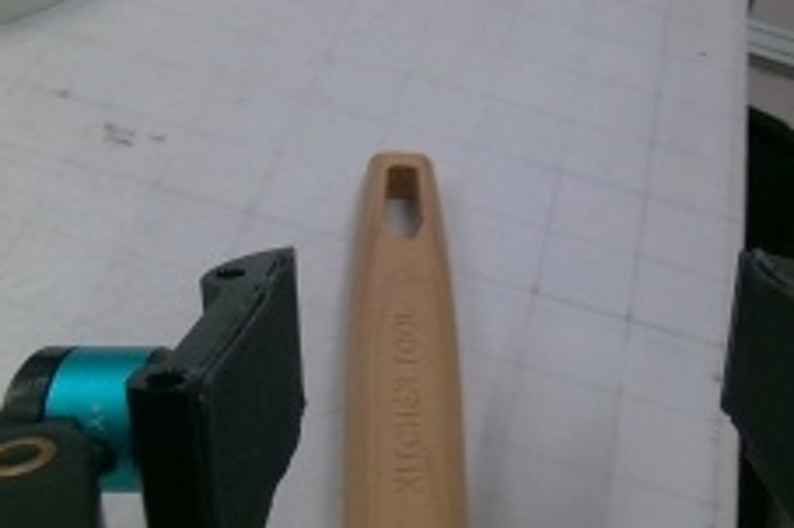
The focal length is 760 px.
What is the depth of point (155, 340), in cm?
16.6
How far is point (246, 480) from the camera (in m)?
0.080
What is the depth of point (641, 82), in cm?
23.0
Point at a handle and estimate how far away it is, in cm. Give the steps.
Pixel: (403, 410)
Edges: (348, 421), (459, 421)
Size in pixels = 459 − 348 = 111 px
Physical size ≈ 2.2 cm
Depth = focal length × physical size / size in pixels = 760 × 2.2 / 111 = 15.1 cm
